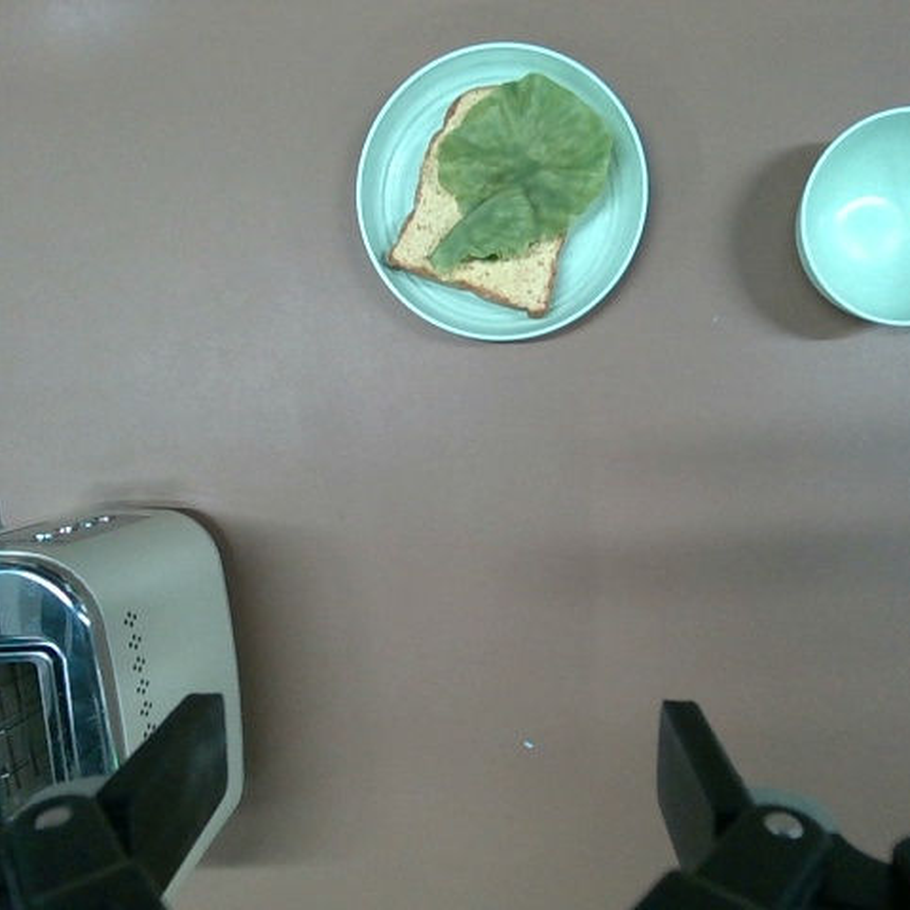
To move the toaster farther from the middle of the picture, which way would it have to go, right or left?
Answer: Left.
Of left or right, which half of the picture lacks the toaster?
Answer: Right.
